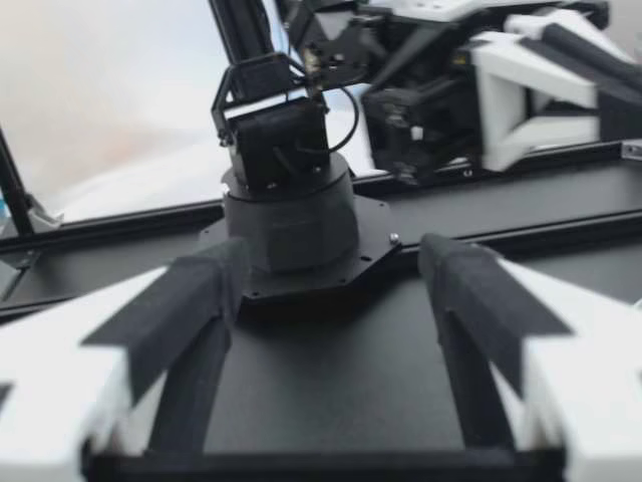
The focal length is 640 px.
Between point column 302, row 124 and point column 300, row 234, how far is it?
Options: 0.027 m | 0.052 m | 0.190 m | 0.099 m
0.099 m
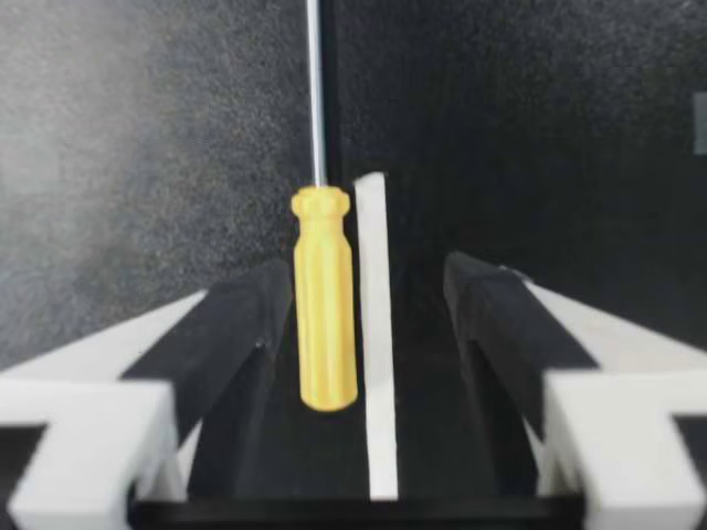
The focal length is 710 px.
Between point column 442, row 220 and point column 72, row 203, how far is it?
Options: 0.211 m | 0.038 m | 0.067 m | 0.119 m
0.119 m
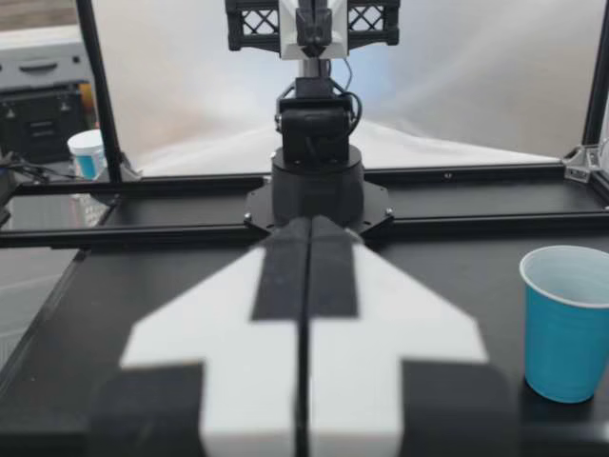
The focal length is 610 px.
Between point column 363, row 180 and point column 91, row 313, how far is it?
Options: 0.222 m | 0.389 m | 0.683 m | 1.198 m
0.389 m
